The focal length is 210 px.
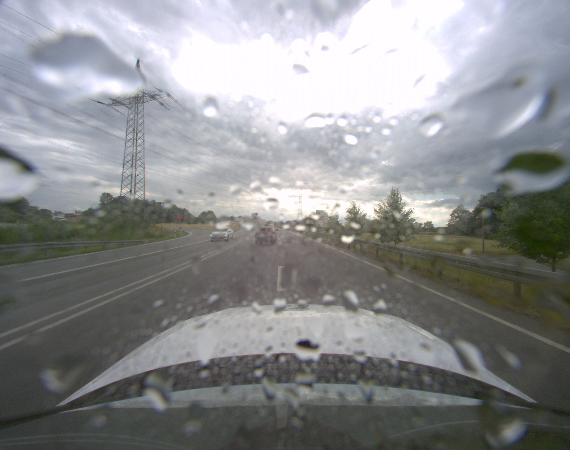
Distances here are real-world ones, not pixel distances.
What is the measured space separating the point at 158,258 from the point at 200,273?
4919 mm

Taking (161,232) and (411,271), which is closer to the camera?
(411,271)

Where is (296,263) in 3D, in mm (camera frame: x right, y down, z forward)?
(288, 1583, 8628)

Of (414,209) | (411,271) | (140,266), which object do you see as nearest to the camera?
(411,271)

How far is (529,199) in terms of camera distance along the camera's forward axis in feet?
26.1

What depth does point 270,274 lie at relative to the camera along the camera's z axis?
6664 millimetres

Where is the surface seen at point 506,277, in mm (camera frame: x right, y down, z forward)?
(4276, 1040, 4190)

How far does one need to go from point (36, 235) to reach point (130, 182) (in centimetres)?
2222

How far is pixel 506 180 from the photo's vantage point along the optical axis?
8.66 metres

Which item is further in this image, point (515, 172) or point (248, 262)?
point (515, 172)

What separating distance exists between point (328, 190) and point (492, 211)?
69.2 ft

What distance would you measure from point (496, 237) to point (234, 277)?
33.0 ft

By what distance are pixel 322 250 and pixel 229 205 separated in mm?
33248

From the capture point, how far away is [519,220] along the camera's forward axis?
8295mm

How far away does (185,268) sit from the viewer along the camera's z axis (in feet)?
26.1

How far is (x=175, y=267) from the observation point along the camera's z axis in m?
8.12

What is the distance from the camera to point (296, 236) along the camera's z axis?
29237 millimetres

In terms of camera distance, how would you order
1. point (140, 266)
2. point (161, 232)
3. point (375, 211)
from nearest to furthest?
point (140, 266), point (375, 211), point (161, 232)

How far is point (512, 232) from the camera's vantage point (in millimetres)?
8194

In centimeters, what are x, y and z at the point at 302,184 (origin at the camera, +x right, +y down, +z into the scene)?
(186, -530, 2930)

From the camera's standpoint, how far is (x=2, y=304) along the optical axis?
4.37m

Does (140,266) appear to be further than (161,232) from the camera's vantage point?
No

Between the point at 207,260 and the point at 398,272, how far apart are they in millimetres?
7884
